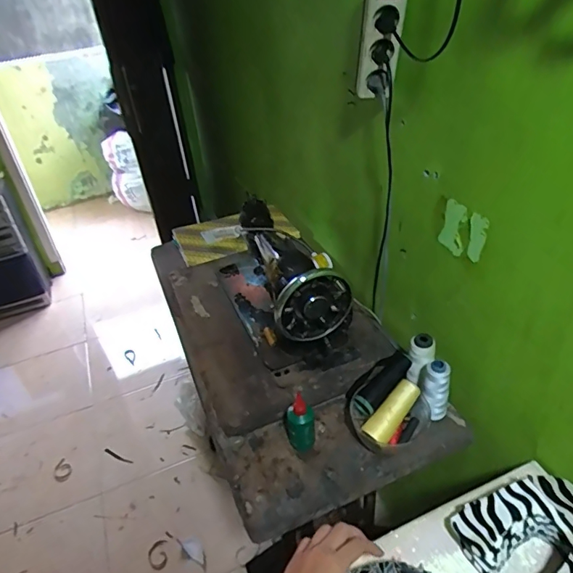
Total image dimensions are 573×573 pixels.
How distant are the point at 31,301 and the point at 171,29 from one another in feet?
4.636

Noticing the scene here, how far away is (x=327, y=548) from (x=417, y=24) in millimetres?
663

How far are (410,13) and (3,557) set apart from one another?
1.710m

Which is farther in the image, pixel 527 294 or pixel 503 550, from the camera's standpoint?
pixel 527 294

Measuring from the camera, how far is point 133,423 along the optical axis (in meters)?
1.730

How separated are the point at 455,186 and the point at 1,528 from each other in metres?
1.616

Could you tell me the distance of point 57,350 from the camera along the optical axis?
2.048 meters

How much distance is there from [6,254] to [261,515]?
6.252ft

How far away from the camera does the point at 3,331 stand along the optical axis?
2.118 metres

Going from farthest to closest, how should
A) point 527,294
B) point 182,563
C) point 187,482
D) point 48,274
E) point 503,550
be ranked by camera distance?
point 48,274
point 187,482
point 182,563
point 527,294
point 503,550

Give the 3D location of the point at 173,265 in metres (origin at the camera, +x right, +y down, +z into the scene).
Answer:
(-0.282, -0.052, 1.163)

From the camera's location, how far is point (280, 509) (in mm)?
682

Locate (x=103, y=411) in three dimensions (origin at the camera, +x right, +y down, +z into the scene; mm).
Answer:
(-709, 484, 1805)

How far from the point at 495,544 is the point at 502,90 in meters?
0.545

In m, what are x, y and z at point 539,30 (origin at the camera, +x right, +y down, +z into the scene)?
(0.259, -0.261, 0.476)

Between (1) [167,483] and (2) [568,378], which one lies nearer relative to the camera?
(2) [568,378]

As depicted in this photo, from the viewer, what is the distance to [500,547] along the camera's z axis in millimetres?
561

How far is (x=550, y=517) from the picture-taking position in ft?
1.870

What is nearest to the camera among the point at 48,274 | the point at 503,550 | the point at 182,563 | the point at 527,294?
the point at 503,550

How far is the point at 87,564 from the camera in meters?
1.357

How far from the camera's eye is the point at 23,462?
1594 millimetres

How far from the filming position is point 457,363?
0.827 meters

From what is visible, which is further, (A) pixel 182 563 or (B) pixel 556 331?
(A) pixel 182 563
